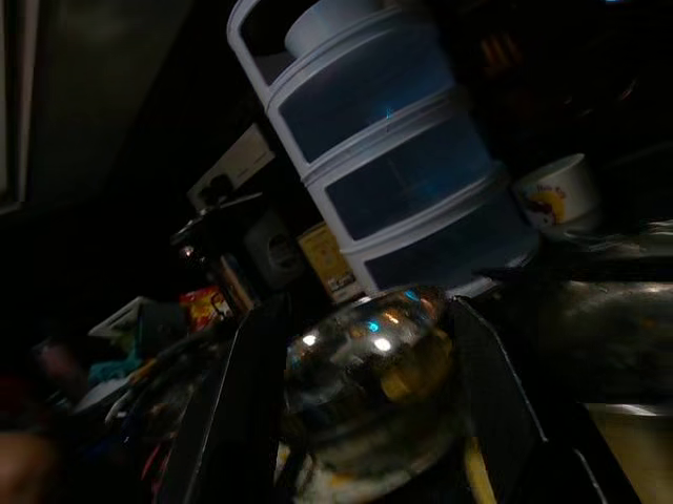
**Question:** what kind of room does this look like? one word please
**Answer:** kitchen

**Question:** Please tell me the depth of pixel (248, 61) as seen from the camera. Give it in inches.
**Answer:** 21.9 inches

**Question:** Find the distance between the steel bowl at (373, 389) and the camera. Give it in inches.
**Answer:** 9.8 inches

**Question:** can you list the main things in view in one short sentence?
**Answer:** there's a stacked container with a white frame and handle, shiny metal bowls, a white cup with a colourful print, a yellow box and some dim clutter on the left.

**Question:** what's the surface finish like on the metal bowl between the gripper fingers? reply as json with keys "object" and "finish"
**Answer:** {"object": "metal bowl", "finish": "shiny and reflective"}

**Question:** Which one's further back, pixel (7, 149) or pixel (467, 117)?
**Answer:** pixel (7, 149)

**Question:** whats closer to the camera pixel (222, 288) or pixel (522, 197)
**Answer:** pixel (522, 197)

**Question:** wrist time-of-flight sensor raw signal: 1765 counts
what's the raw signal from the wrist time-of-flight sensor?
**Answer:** it reads 1765 counts

